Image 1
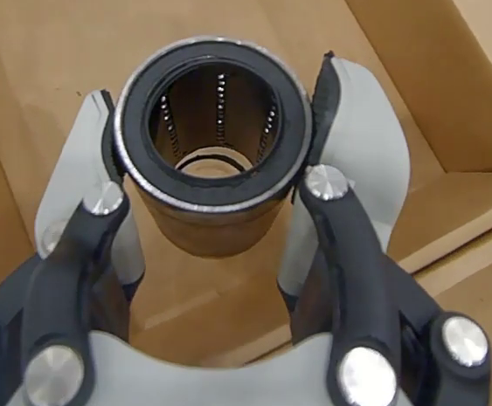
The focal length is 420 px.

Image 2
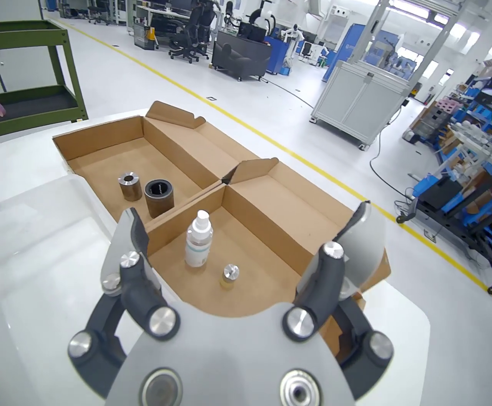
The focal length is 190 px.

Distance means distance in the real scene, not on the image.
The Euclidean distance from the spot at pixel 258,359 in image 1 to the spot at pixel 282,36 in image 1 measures 14.8 centimeters.
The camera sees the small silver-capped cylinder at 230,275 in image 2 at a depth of 28.9 centimeters.
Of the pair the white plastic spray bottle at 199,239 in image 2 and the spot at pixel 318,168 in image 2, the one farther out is the spot at pixel 318,168 in image 2.
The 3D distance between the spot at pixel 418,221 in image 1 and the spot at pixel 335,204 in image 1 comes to 10.1 centimeters.
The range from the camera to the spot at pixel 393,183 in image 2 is 199.4 centimeters.
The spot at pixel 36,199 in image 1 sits 20.9 centimeters from the camera.
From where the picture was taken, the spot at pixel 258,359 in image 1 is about 15.3 centimeters away.
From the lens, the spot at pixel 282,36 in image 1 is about 20.8 centimeters away.
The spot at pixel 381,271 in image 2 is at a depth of 29.5 centimeters.
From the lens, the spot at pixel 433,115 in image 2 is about 266.9 centimeters away.
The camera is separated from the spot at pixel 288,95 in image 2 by 347.7 centimeters.
